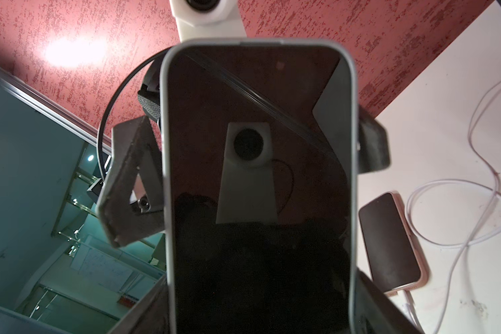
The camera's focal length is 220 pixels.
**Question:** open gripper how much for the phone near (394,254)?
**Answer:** I'd say 7.2cm.

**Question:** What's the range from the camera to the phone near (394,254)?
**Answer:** Depth: 32.5cm.

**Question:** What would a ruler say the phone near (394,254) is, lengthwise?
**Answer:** 14.3cm or so.

